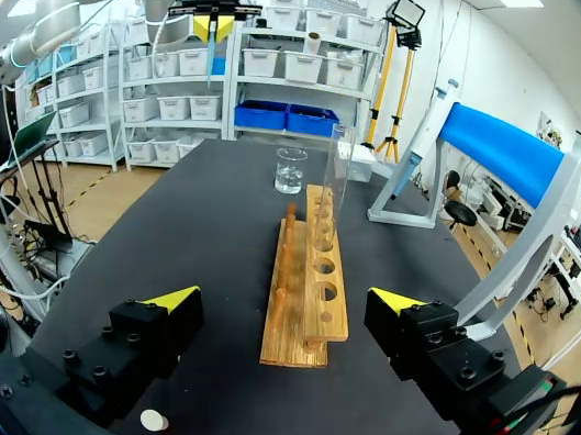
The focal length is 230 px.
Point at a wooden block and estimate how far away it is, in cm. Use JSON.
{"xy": [326, 303], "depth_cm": 17.8}
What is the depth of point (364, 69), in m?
1.75
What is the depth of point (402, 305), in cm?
7.8
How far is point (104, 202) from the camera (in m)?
1.60
